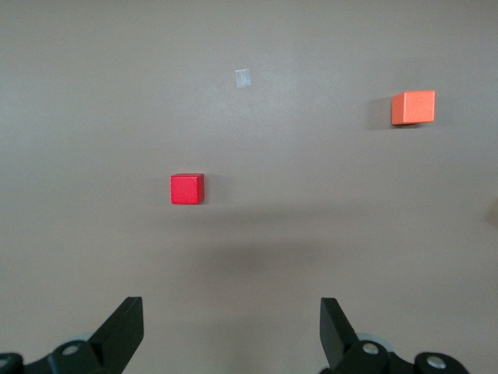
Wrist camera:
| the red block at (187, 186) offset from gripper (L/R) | Left: 9.8 cm |
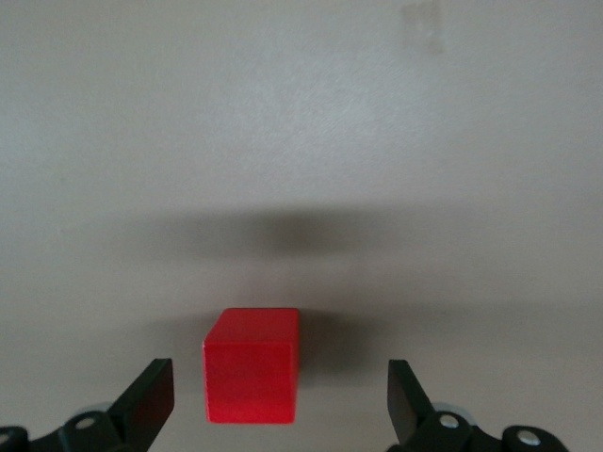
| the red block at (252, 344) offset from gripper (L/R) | Left: 1.7 cm |
